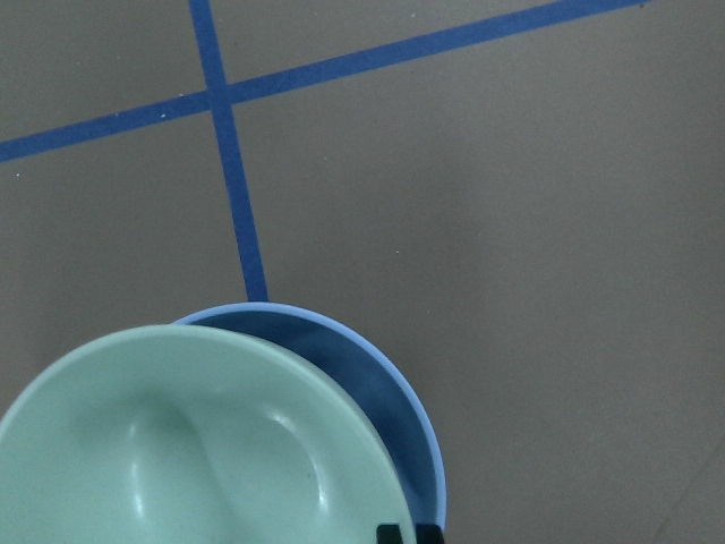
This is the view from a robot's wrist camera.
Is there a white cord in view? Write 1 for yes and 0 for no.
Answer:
0
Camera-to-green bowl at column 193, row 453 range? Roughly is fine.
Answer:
0.20 meters
